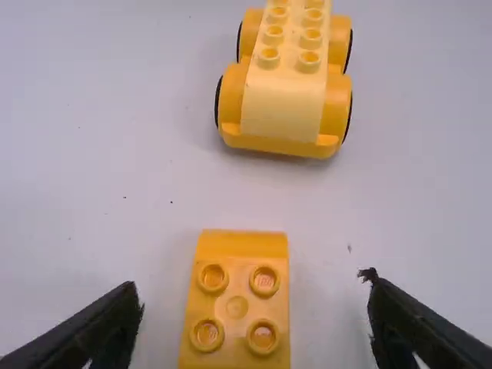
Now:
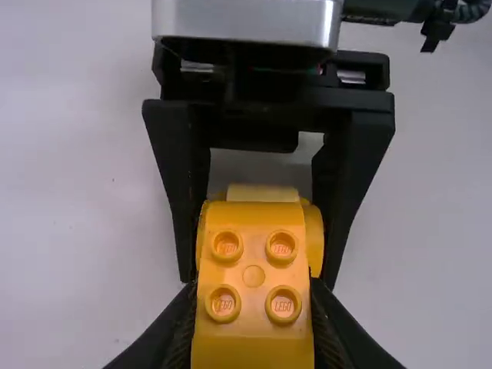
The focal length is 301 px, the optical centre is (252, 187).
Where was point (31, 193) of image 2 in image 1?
[126, 21]
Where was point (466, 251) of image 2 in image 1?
out of view
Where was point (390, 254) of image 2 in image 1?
[432, 87]
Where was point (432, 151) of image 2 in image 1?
out of view
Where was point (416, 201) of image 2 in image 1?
[468, 55]
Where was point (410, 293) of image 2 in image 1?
[446, 114]
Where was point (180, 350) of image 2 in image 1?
on the gripper
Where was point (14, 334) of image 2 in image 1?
[113, 96]
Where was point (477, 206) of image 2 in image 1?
out of view
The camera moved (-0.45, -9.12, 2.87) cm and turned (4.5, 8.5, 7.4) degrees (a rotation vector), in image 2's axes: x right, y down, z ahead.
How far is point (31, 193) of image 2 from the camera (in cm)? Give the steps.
In image 1: (126, 21)
Lens distortion: small
Without the rotation = (126, 21) rotated by (-4.5, -8.5, -7.4) degrees = (56, 60)
Shift in y = 60 - 193 = -133 px
Pixels from centre = 60 - 187 = -127 px
Depth = (focal length * move down - pixels from centre * move ahead) / shift = (301 * (-9.12) - (-127) * 2.87) / (-133) = (-2745.12 - (-364.49)) / (-133) = -2380.63 / (-133) = 17.9 cm
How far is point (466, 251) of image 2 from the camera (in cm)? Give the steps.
In image 1: out of view, so can't triangulate
Depth ≈ 16.5 cm
